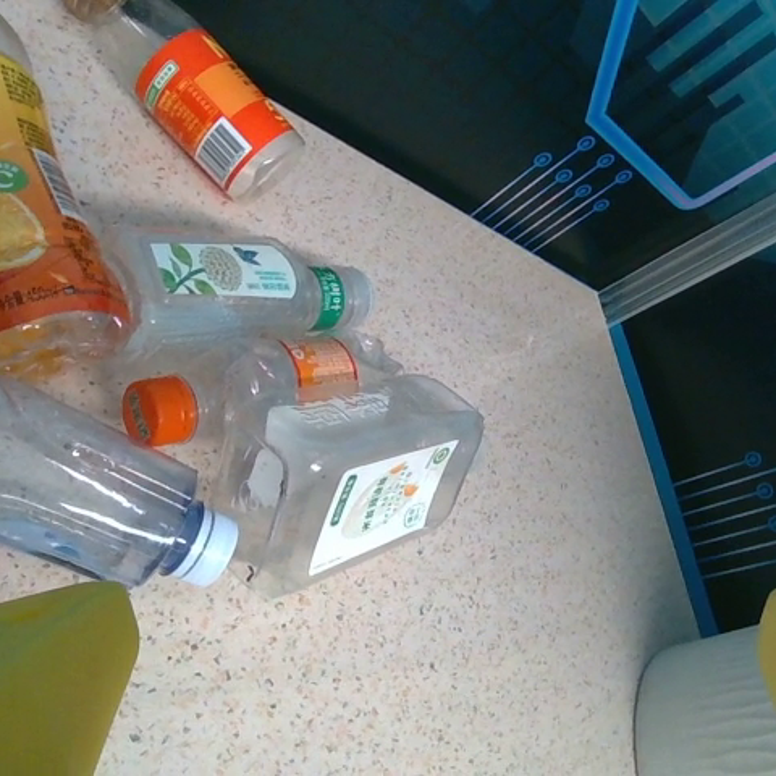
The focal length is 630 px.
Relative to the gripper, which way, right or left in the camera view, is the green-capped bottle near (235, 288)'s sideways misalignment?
left
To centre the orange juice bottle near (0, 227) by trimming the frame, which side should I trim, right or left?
right
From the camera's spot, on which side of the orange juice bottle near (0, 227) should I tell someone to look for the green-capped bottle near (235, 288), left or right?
right
